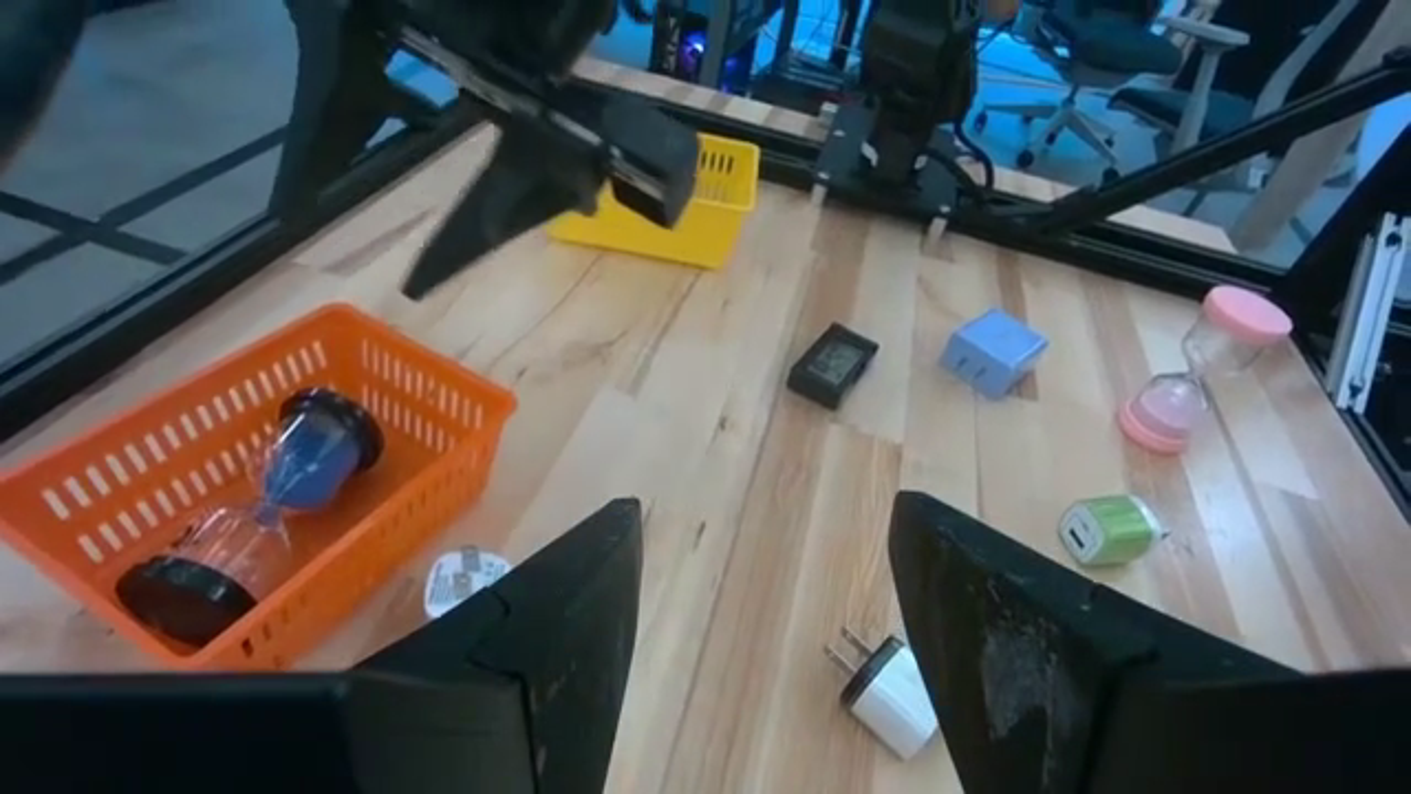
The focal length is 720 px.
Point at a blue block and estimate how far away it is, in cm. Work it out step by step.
Location: (997, 345)
Edge pixels: (962, 328), (1024, 374)
Size in pixels = sqrt((1024 - 962)^2 + (374 - 328)^2) = 77 px
Actual size ≈ 4.8 cm
Distance from the camera = focal length * actual size / size in pixels = 720 * 4.8 / 77 = 44.9 cm
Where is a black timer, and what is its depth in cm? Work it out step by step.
Location: (825, 373)
Edge pixels: (808, 348), (854, 382)
Size in pixels = sqrt((854 - 808)^2 + (382 - 348)^2) = 57 px
Actual size ≈ 3.7 cm
Distance from the camera = focal length * actual size / size in pixels = 720 * 3.7 / 57 = 46.7 cm
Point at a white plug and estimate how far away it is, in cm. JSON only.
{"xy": [885, 698], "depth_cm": 26.9}
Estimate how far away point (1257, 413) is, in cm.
50.0
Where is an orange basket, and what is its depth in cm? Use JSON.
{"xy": [100, 503], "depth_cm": 26.7}
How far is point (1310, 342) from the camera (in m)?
0.581
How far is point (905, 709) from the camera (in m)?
0.266
